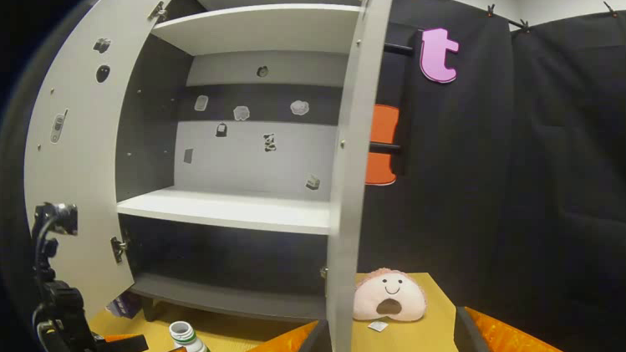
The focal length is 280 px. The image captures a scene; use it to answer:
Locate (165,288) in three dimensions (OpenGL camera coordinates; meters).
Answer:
(-0.375, -0.275, -0.514)

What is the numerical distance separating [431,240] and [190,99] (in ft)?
3.40

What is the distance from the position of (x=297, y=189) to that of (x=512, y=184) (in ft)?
2.80

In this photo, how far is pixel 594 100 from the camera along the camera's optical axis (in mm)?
511

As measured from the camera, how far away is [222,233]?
31.55 inches

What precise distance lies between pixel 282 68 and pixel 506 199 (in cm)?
101.5

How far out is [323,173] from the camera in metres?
0.75

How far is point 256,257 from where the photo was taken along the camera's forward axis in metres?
0.78

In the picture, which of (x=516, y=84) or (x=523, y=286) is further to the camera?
(x=516, y=84)

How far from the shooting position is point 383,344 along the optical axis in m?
0.51

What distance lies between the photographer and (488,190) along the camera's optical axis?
904 millimetres

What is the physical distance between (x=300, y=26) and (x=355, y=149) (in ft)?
1.75

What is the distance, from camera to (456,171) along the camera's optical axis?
914 millimetres

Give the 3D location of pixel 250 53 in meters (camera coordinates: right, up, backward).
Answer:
(-0.215, 0.423, -0.729)

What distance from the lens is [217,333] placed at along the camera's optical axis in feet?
1.76

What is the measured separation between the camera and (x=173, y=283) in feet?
1.79

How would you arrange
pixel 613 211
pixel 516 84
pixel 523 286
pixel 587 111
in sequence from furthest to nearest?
pixel 516 84
pixel 523 286
pixel 587 111
pixel 613 211

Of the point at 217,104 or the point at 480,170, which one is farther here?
the point at 480,170

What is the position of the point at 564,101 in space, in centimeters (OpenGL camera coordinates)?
(91.0, 37.6, -64.4)

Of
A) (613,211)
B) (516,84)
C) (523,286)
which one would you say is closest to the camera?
(613,211)

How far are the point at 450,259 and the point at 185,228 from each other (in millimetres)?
1015

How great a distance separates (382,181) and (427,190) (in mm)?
180

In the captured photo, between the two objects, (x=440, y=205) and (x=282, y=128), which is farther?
(x=440, y=205)
